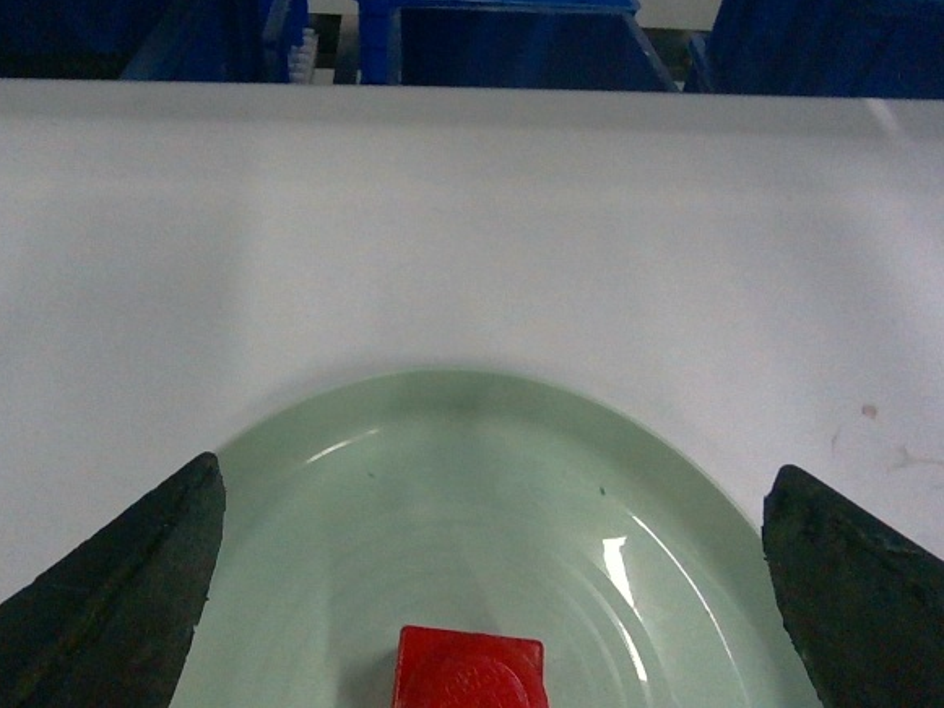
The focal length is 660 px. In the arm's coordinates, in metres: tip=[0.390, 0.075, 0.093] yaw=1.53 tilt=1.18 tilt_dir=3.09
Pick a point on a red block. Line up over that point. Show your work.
Red block: at (468, 673)
Spot straight below the gripper: (460, 618)
Gap right in the picture ≈ -0.001 m
Gap up in the picture ≈ -0.020 m
Picture right, in the arm's axes = (cos(yaw), sin(yaw)) = (cos(1.53), sin(1.53)) = (0.041, 0.999)
Picture up, in the arm's axes = (-sin(yaw), cos(yaw)) = (-0.999, 0.041)
Move = gap right × picture right + gap up × picture up = -0.001 × (0.041, 0.999) + (-0.020) × (-0.999, 0.041) = (0.020, -0.002) m
Goal = tip + move = (0.390, 0.075) + (0.020, -0.002) = (0.410, 0.073) m
Length of the move = √(0.020² + (-0.002)²) = 0.02010 m
Lined up to begin with (within 0.02 m)? 0.02010 ≥ 0.02, so no
